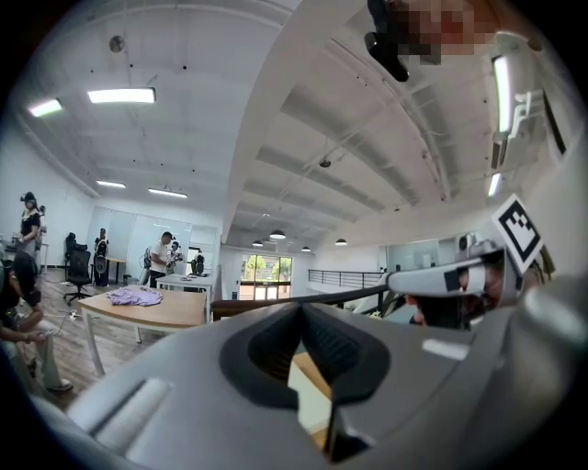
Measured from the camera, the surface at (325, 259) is 762.3 centimeters away.
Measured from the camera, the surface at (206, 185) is 398.9 centimeters away.
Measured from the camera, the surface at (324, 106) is 176.4 centimeters away.
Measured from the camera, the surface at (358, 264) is 645.4 centimeters away.
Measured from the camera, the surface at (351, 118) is 192.2 centimeters away.
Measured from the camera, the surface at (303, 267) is 789.9 centimeters away.
